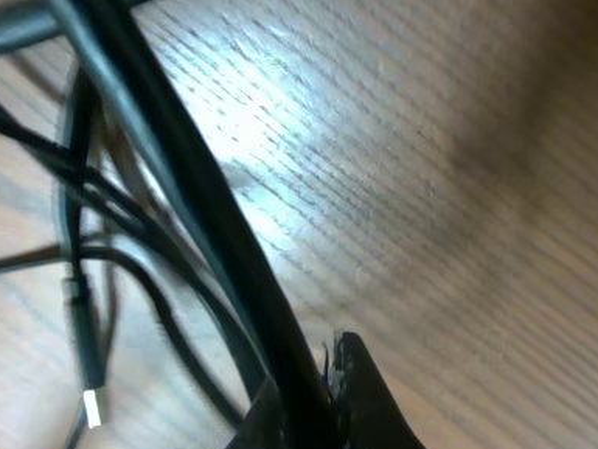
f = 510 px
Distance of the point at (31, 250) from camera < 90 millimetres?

No

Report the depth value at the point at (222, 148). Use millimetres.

Depth: 148 millimetres.

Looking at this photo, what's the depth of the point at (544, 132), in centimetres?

That's 12.5 centimetres.

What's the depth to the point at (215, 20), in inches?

The camera is 5.1 inches from the point at (215, 20).

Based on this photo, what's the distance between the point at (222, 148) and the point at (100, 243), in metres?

It comes to 0.063 metres.

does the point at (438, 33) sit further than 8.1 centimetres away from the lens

Yes

